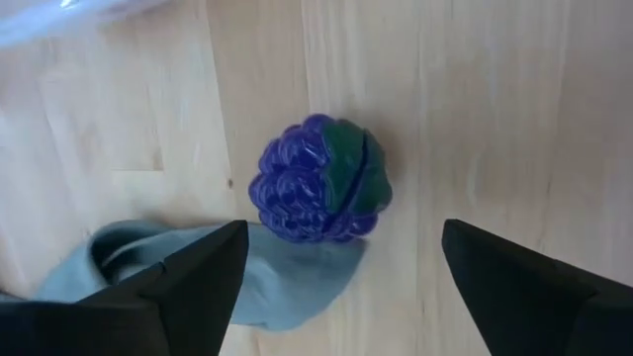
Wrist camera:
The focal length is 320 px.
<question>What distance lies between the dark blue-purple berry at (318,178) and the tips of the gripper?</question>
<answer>0.9 inches</answer>
